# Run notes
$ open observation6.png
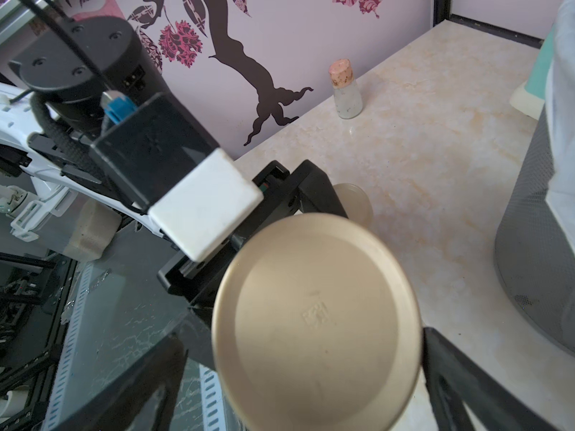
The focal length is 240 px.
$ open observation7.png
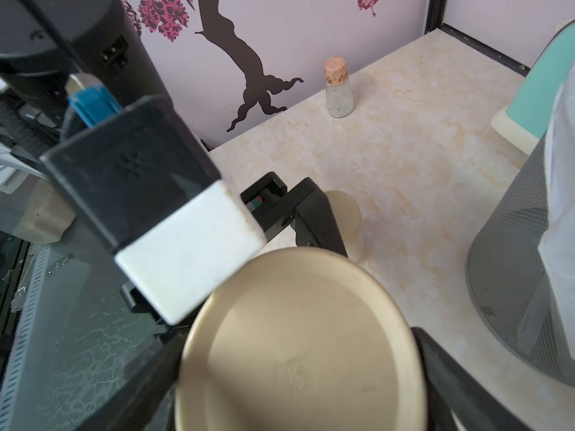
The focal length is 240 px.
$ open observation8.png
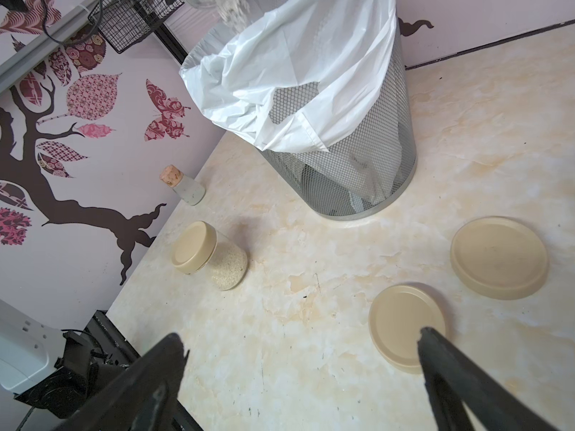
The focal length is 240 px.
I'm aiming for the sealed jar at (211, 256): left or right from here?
left
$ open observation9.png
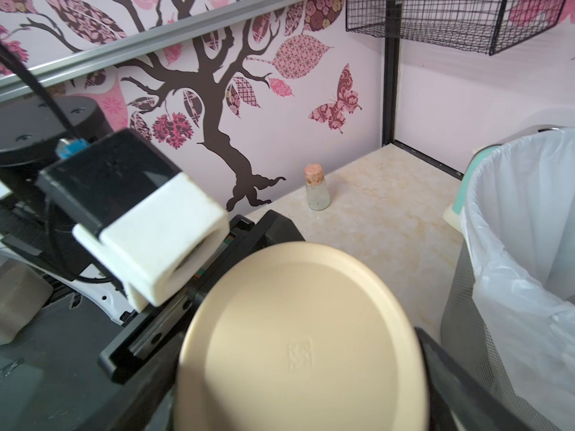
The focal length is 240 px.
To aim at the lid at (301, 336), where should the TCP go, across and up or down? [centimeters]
left by 0.1 centimeters / up by 1.8 centimeters
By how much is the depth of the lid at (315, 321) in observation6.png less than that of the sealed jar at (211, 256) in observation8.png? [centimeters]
29.7 centimeters
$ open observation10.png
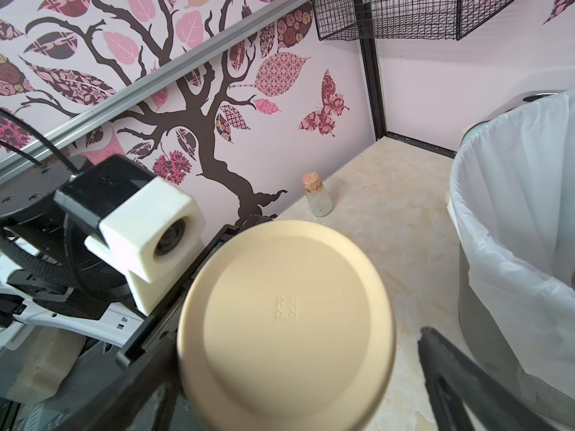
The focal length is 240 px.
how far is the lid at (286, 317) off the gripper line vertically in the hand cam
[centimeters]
up by 1.0 centimeters
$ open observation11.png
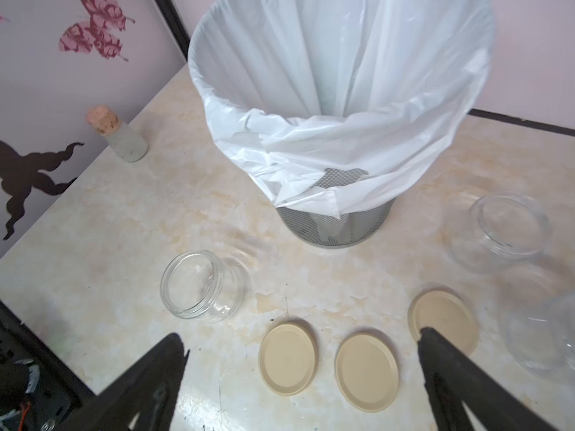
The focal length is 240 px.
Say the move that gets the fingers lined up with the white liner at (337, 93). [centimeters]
right by 5.3 centimeters / up by 6.8 centimeters
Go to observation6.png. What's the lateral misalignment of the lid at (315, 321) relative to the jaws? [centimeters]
right by 0.5 centimeters
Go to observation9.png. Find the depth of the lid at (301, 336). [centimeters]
about 7.8 centimeters
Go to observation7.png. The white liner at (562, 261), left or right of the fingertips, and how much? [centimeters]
right by 15.1 centimeters
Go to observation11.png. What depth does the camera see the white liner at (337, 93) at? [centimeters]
about 37.3 centimeters
